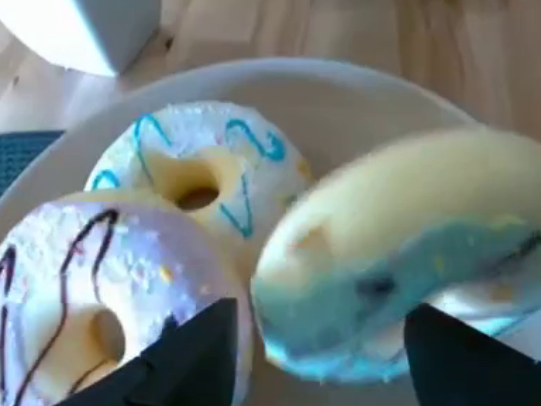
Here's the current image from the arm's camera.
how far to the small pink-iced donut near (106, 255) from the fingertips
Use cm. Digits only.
6.0
